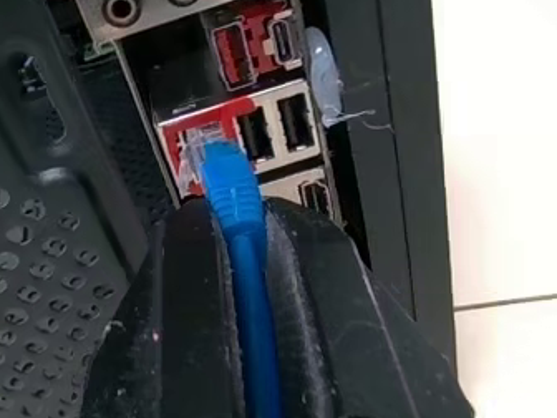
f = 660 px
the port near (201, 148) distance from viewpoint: 110 millimeters
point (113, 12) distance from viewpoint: 96 millimeters
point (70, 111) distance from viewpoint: 105 millimeters
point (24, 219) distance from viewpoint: 111 millimeters
